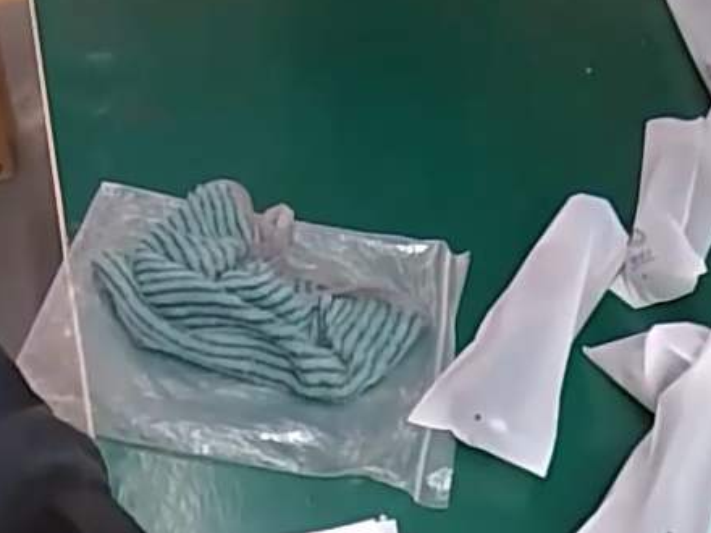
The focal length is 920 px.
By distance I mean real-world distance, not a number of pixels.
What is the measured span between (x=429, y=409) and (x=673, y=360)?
0.391ft

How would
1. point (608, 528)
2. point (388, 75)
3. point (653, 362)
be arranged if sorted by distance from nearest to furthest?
1. point (608, 528)
2. point (653, 362)
3. point (388, 75)

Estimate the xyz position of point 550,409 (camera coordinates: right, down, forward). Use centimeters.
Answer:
(8.8, 6.4, 42.6)

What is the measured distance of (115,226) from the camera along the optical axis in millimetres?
497

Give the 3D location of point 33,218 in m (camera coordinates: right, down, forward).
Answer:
(-0.675, -0.102, 1.912)

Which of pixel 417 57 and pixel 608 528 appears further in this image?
pixel 417 57

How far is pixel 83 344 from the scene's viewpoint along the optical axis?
450mm

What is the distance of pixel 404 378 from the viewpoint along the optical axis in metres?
0.46

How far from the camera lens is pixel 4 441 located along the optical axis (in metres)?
0.31

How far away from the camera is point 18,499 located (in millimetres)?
297

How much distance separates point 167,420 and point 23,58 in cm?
164.3

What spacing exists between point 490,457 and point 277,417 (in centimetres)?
10.1

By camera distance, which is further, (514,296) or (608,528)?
(514,296)

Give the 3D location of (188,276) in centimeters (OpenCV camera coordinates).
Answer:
(-8.1, 0.4, 44.8)

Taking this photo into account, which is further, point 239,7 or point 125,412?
point 239,7

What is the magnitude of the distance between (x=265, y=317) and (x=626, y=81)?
70.6cm

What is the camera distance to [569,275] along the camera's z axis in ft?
1.53

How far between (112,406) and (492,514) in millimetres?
179

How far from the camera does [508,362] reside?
0.44 metres

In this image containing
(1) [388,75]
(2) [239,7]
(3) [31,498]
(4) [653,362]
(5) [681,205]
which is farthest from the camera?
(1) [388,75]

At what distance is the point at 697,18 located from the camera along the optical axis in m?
0.65

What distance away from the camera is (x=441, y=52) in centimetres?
96.7
